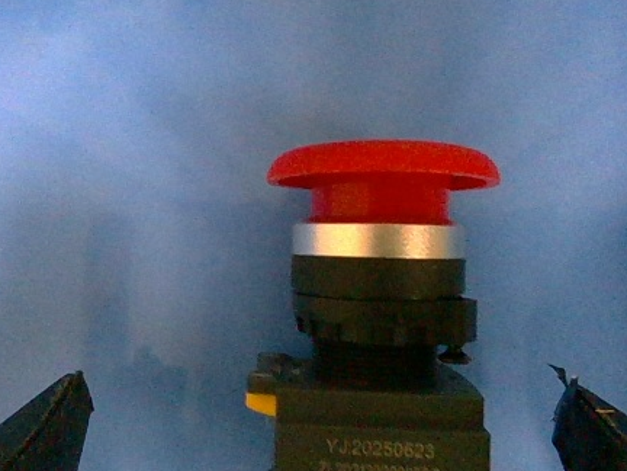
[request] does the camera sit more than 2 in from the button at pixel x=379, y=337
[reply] Yes
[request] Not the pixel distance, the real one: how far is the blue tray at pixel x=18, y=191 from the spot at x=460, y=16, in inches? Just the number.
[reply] 4.1
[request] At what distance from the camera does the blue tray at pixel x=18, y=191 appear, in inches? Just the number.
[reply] 4.9
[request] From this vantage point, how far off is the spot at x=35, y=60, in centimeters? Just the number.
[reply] 12.6
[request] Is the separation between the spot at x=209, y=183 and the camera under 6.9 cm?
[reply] No
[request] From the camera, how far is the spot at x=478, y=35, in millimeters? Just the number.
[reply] 127
